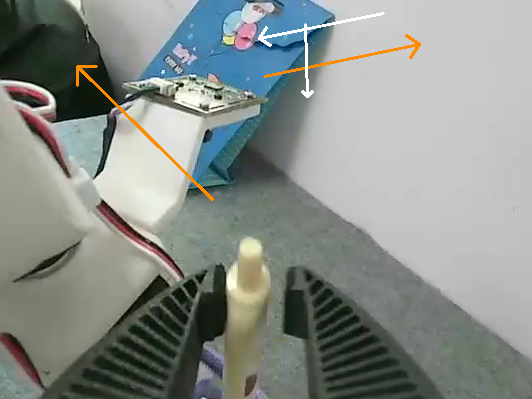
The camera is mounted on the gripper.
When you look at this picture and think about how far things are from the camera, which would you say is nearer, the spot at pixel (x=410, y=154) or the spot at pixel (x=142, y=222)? spot at pixel (x=142, y=222)
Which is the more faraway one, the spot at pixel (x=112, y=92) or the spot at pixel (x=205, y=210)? spot at pixel (x=112, y=92)
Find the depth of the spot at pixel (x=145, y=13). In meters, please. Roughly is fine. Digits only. 0.74
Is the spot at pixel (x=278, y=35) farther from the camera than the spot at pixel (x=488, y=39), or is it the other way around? spot at pixel (x=278, y=35)
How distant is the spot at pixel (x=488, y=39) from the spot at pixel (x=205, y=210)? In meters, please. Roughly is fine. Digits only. 0.32
